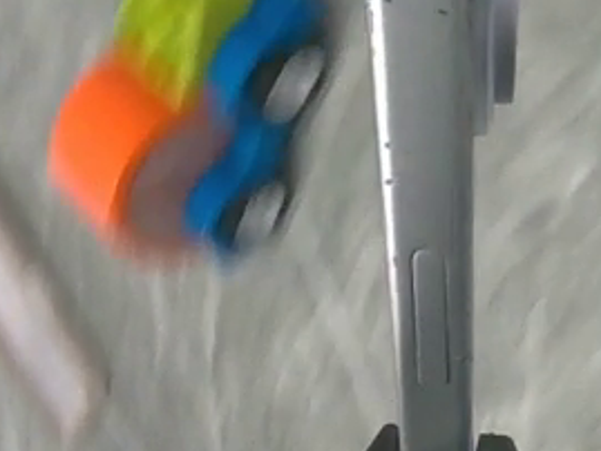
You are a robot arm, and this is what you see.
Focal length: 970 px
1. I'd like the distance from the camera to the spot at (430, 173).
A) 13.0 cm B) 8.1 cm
B) 8.1 cm
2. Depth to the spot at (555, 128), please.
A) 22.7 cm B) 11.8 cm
A) 22.7 cm
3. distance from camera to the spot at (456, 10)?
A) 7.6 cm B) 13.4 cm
A) 7.6 cm
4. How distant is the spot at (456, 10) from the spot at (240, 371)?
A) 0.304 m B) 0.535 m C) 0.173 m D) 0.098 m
A) 0.304 m
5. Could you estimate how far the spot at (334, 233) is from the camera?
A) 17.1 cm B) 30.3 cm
B) 30.3 cm
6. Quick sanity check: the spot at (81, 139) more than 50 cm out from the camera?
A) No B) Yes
A) No
